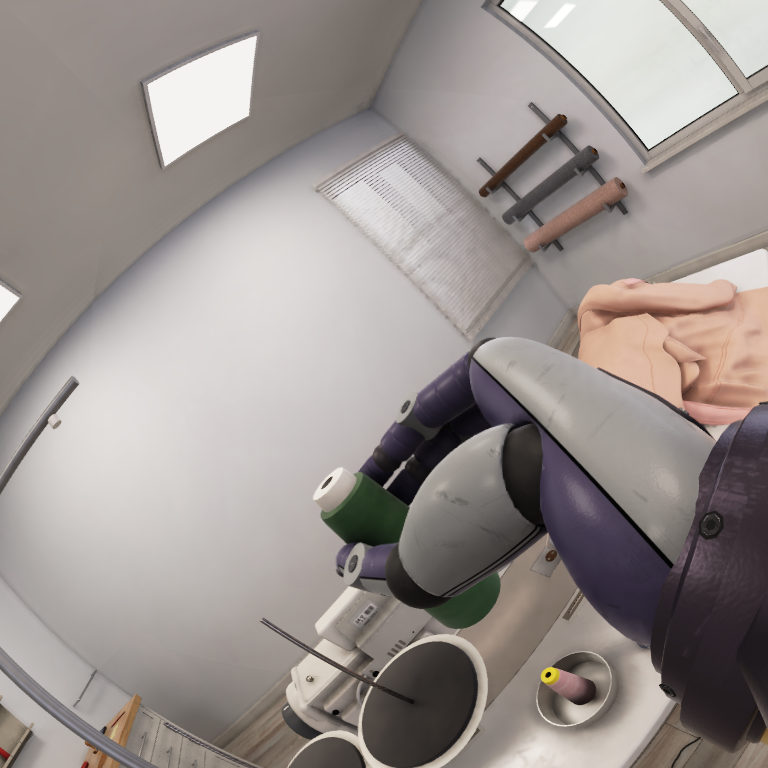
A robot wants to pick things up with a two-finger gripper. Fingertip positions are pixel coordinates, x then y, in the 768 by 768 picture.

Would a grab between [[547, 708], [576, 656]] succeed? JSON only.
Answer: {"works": true}

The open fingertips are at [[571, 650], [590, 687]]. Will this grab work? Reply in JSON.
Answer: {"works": false, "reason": "misses"}

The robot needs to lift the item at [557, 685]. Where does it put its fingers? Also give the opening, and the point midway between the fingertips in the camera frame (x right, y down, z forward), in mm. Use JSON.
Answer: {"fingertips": [[551, 698], [573, 665]], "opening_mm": 49, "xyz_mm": [214, 358, 314]}

